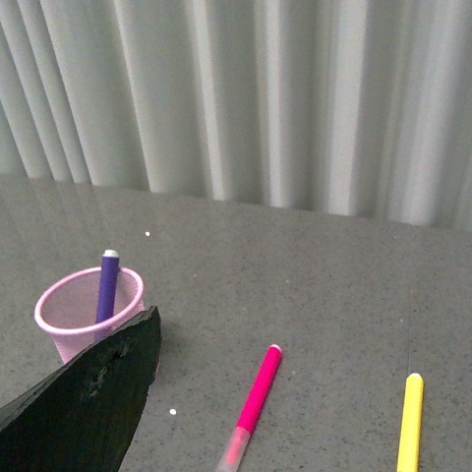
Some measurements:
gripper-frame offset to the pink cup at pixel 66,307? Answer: left by 0.218 meters, then down by 0.168 meters, then forward by 0.210 meters
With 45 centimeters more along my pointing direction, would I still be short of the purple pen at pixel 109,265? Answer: nope
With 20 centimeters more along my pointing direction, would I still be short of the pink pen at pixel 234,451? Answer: nope
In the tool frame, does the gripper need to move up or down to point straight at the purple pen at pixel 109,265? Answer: down
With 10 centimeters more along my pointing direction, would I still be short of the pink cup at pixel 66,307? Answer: yep
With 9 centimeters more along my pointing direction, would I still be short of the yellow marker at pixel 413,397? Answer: yep
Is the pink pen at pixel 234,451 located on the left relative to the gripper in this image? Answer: yep
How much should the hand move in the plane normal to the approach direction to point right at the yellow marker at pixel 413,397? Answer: right by 0.105 meters, then down by 0.229 meters
